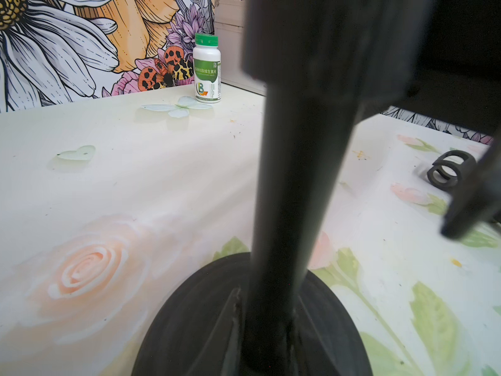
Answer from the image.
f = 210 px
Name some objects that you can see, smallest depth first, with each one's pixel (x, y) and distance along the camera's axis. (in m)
white bottle green cap: [207, 40]; 0.370 m
white box: [229, 15]; 0.471 m

